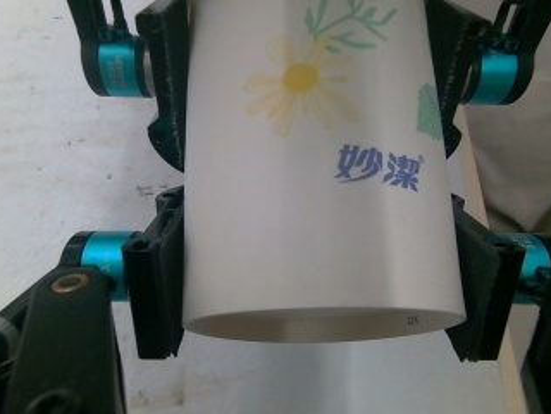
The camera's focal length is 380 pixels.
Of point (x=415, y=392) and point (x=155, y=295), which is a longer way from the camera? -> Point (x=415, y=392), it's more distant.
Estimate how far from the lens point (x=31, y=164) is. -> Depth: 0.194 m.
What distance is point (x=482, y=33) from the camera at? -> Depth: 0.082 m.
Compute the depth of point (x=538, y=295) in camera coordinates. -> The camera is 0.070 m from point (x=538, y=295).
